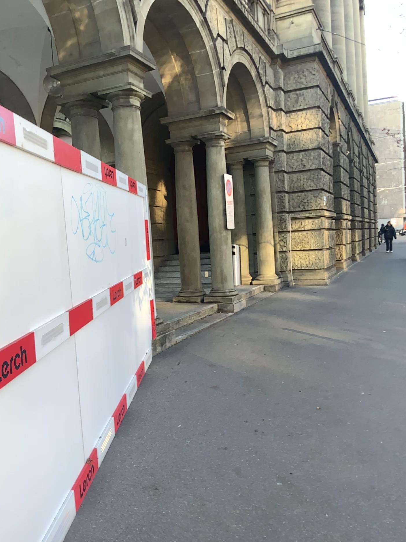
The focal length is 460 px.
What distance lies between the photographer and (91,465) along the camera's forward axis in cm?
280

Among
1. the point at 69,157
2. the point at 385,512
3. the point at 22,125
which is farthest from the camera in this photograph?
the point at 69,157

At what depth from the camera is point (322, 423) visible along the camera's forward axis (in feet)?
11.8

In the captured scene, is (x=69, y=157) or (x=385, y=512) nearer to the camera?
(x=385, y=512)

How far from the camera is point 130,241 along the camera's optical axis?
14.4ft

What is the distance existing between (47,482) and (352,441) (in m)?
2.12

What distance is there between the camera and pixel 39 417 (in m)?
2.18

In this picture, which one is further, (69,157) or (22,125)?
(69,157)

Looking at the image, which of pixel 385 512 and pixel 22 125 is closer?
pixel 22 125

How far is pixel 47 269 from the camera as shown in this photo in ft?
7.78

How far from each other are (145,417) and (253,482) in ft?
4.32

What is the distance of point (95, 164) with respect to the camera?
11.2 feet

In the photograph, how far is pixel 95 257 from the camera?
130 inches

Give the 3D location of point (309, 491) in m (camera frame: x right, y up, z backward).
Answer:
(0.63, -1.29, -2.72)

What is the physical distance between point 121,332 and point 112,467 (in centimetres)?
123

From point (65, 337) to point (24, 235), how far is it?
2.37ft

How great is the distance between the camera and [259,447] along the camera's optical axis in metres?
3.26

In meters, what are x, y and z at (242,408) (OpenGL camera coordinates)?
(0.34, -1.19, -3.97)

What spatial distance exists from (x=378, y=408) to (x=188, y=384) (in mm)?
1802

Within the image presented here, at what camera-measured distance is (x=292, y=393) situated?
425cm

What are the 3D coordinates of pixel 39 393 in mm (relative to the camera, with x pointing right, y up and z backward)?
(-781, -583, -2194)

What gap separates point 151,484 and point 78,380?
793 millimetres

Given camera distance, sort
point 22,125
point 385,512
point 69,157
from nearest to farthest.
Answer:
point 22,125 < point 385,512 < point 69,157
